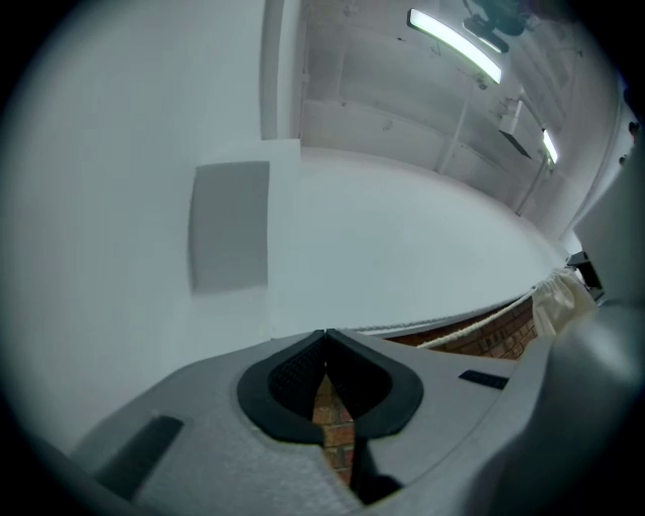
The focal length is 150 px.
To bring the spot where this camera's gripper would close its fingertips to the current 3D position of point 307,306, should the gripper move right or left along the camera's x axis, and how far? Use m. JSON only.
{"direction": "left", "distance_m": 0.035}

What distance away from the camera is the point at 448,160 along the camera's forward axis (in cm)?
143.6

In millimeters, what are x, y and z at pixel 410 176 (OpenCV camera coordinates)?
(743, -650, 1083)

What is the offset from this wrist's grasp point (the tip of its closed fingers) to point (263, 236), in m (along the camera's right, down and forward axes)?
(-0.106, -0.085, 0.137)

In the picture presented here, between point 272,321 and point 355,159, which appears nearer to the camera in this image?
point 272,321

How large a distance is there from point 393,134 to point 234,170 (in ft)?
6.03

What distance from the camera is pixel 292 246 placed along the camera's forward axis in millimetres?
399

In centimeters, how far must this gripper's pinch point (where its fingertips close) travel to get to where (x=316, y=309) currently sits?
19.0

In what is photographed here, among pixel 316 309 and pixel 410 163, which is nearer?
pixel 316 309

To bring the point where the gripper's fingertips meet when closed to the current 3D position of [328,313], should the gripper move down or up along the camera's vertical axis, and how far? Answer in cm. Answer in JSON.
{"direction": "down", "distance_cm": 6.3}

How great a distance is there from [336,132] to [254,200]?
1.60 m

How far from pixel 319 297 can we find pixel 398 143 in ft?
6.28

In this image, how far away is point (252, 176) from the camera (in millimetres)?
232

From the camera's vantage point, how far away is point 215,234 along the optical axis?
0.23 meters

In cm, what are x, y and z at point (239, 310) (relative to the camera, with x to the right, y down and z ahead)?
(-13.9, 9.5, 23.2)

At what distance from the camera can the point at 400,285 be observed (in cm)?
34.8

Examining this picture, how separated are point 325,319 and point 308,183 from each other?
624 mm

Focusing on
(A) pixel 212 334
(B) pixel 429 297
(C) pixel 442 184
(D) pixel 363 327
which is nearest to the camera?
(A) pixel 212 334

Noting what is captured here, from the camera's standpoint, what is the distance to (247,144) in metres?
0.44

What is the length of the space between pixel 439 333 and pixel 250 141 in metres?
0.96

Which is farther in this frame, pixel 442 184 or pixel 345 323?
pixel 442 184

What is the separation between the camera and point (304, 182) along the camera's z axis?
694 millimetres

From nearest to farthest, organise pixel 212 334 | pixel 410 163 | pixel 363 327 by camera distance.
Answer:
pixel 212 334 → pixel 363 327 → pixel 410 163

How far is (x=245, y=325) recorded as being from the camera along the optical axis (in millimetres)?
220

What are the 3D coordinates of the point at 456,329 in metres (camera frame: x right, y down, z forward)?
(0.487, 0.269, 0.412)

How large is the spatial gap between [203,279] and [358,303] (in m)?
0.31

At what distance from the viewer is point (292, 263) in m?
0.36
